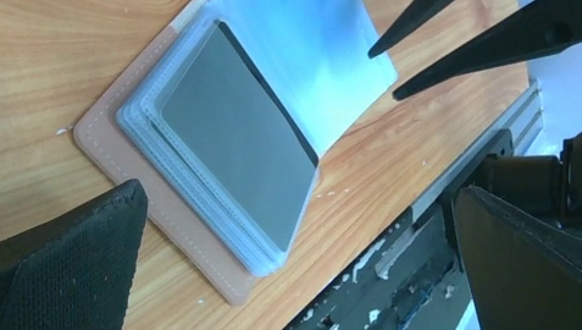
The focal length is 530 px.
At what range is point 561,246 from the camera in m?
0.10

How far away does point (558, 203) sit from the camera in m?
0.43

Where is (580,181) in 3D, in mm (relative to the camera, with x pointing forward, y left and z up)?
(411, -229, -13)

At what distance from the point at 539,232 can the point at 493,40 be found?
104 millimetres

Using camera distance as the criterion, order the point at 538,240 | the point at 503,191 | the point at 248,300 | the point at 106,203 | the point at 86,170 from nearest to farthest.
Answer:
the point at 538,240 → the point at 106,203 → the point at 86,170 → the point at 248,300 → the point at 503,191

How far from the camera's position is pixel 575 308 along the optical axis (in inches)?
3.39

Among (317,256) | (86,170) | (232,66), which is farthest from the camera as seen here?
(317,256)

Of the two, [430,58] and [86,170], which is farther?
[430,58]

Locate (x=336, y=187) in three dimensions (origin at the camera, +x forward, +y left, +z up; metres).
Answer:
(0.292, -0.025, -0.012)

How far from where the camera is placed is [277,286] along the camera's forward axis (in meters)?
0.25

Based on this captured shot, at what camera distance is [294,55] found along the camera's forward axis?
0.798ft

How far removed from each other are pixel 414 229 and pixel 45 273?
310mm

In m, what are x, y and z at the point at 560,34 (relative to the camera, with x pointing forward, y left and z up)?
(0.170, -0.090, 0.043)

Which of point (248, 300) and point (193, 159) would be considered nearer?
point (193, 159)

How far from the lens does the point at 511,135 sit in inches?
23.47

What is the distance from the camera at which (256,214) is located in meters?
0.21

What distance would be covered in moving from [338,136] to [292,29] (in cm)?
6.1

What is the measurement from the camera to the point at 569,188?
42.2 centimetres

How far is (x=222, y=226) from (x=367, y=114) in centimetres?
15.0

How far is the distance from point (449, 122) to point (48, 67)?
345 mm

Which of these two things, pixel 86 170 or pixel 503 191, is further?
pixel 503 191

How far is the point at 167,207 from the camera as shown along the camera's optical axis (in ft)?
0.63

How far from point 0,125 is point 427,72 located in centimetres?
15.6
